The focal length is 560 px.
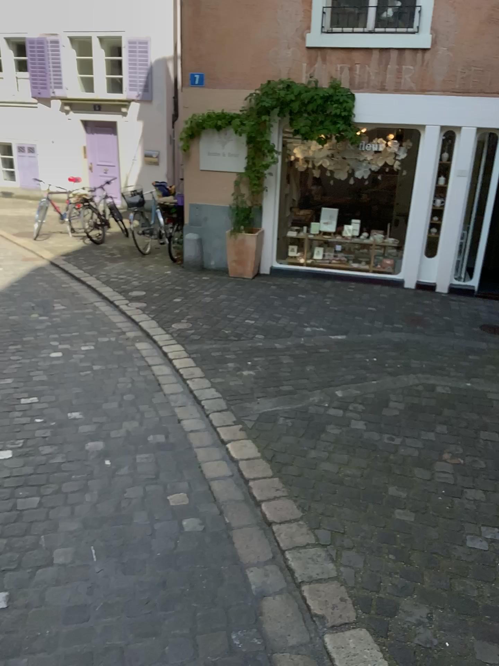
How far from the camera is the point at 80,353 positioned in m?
4.50

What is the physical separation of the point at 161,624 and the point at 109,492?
86 cm

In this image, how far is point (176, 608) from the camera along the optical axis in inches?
73.9

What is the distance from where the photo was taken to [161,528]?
7.57 feet

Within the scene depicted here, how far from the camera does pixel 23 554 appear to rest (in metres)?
2.12

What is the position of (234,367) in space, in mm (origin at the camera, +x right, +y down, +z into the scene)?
(-127, 272, 4230)

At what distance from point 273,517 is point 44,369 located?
2.47 meters

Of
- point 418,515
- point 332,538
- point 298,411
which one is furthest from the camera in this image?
point 298,411

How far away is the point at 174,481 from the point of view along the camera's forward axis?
267cm

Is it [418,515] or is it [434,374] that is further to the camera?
[434,374]

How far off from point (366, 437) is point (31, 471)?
177 centimetres

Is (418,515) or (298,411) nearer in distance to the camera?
(418,515)

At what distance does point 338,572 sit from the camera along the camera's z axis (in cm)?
203

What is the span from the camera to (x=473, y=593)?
1985 mm

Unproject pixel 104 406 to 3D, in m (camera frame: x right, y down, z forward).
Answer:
(-0.93, 0.47, 3.53)

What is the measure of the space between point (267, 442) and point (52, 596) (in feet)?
4.59

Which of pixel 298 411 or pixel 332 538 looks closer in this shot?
pixel 332 538

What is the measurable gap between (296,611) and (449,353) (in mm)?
3314

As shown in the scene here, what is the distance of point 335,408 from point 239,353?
1264 millimetres

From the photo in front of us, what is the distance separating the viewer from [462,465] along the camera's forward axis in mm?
2859

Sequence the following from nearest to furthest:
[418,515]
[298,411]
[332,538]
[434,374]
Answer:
[332,538]
[418,515]
[298,411]
[434,374]

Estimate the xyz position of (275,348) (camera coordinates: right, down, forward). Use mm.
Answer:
(211, 148, 4699)

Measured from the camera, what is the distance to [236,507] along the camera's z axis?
2.50 metres
